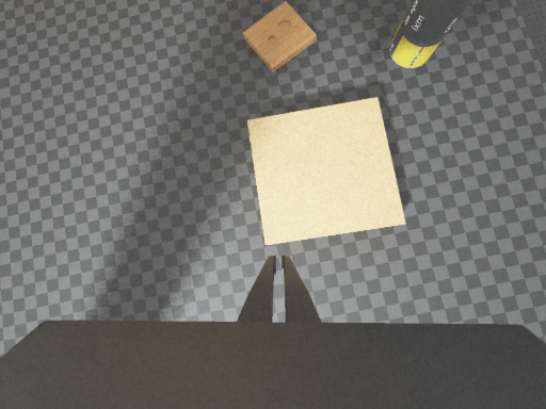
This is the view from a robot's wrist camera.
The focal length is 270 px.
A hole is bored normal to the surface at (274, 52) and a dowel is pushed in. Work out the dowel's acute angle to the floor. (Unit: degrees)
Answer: About 90°.
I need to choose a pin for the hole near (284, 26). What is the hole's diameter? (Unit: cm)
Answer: About 2.0 centimeters.
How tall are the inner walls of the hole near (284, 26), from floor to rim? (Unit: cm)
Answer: About 0.4 centimeters.
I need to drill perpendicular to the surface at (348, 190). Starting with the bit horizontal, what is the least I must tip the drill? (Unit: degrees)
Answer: About 90°.
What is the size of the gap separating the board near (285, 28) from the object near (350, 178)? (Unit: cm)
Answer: About 7.7 centimeters.
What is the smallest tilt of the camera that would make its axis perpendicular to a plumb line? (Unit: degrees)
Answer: About 81°.
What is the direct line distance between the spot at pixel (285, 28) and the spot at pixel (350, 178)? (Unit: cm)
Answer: About 23.5 centimeters.
